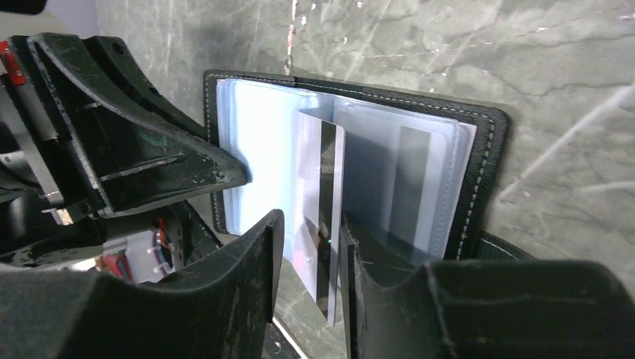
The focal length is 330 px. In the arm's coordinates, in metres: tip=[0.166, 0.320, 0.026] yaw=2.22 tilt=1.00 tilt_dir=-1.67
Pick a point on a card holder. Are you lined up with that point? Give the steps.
Card holder: at (486, 119)
Spot straight below the gripper: (311, 218)
Error right in the picture ≈ 0.065 m
Error up in the picture ≈ 0.048 m
Picture right, in the arm's axes = (cos(yaw), sin(yaw)) = (cos(2.22), sin(2.22)) = (-0.605, 0.797)
Picture up, in the arm's axes = (-sin(yaw), cos(yaw)) = (-0.797, -0.605)
Move = error right * picture right + error up * picture up = 0.065 * (-0.605, 0.797) + 0.048 * (-0.797, -0.605) = (-0.078, 0.023) m
Target = tip + move = (0.166, 0.320) + (-0.078, 0.023) = (0.088, 0.343) m
Distance to move = sqrt((-0.078)^2 + 0.023^2) = 0.081 m
Lined up (within 0.02 m)? 0.081 >= 0.02, so no
